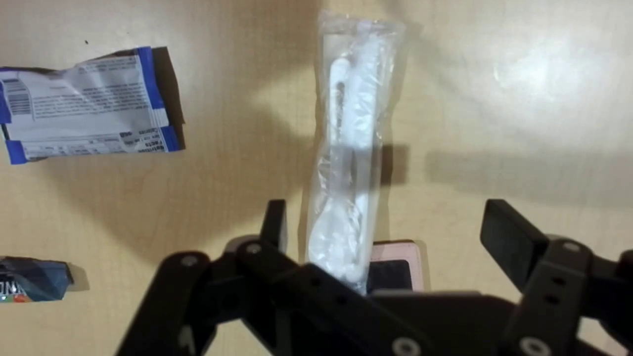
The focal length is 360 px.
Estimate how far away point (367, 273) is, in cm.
26.1
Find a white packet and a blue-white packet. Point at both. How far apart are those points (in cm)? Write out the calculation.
White packet: pixel (361, 42), depth ≈ 22.4 cm
Blue-white packet: pixel (86, 109), depth ≈ 24.4 cm
Offset in the image plane ≈ 18.6 cm
Depth offset = 24.4 - 22.4 = 2.0 cm
Distance = √(offset in the image plane² + depth offset²) = √(18.6² + 2.0²) = 18.7 cm
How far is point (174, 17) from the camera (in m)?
0.24
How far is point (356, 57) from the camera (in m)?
0.23
